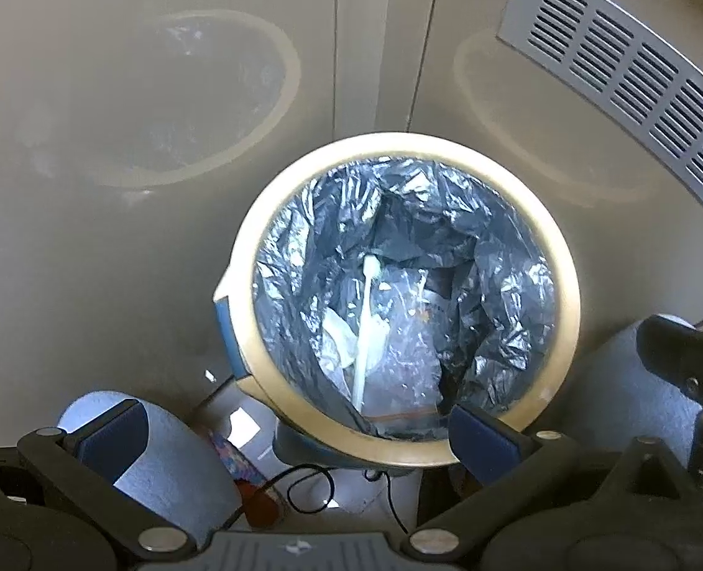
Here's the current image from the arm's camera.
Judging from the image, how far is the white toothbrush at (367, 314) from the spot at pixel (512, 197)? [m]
0.210 m
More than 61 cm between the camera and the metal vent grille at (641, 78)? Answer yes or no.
no
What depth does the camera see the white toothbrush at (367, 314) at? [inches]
20.5 in
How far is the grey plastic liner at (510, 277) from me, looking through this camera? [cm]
40.2 cm
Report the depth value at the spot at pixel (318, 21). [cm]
31.5 cm
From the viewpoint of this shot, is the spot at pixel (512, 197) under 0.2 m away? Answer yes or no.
no
